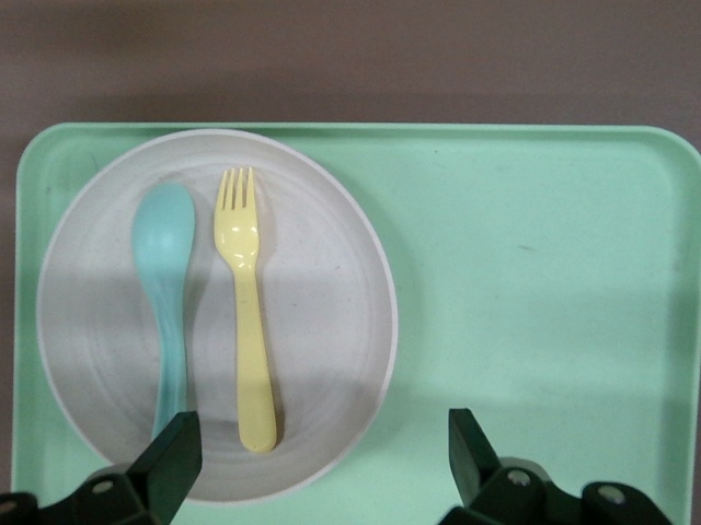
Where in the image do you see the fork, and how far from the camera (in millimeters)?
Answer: x=246, y=307, 235 millimetres
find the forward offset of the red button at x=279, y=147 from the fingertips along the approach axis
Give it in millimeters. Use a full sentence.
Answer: I don't see any red button in this image.
